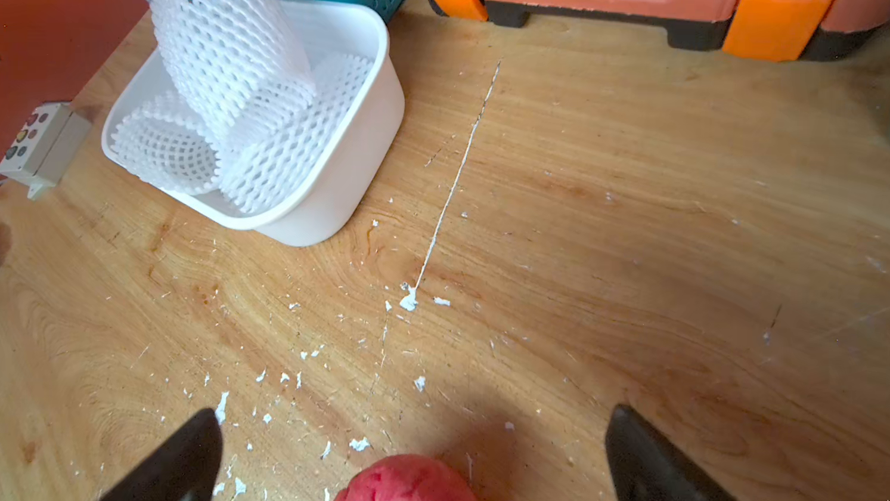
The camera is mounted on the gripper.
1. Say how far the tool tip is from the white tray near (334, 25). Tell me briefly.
Measured at the fingertips, my distance to the white tray near (334, 25) is 273 mm.
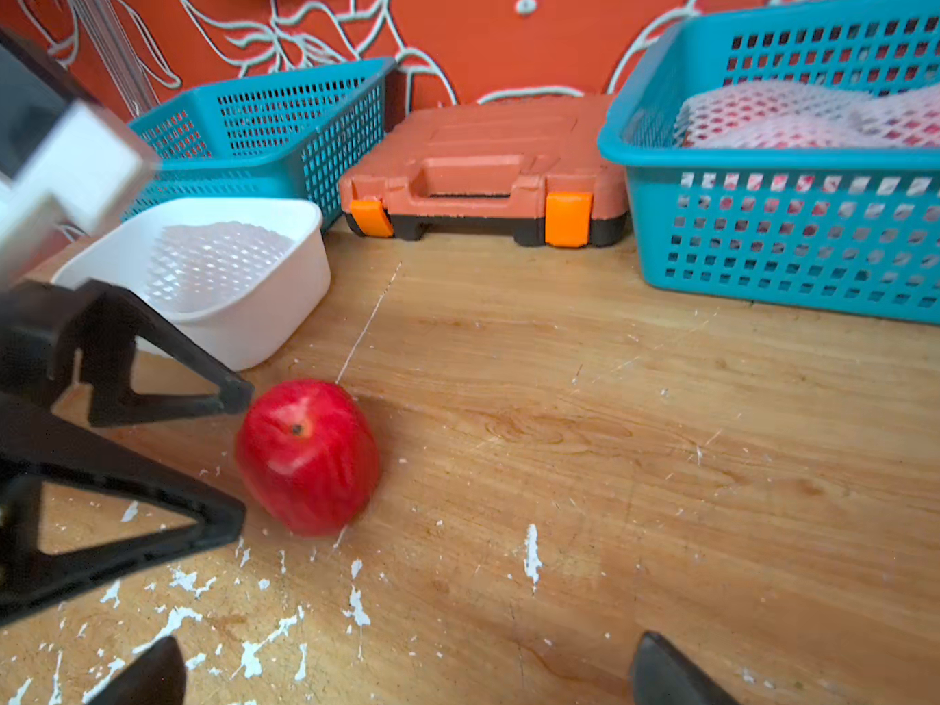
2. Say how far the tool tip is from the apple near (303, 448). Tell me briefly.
Measured at the fingertips, my distance to the apple near (303, 448) is 133 mm.
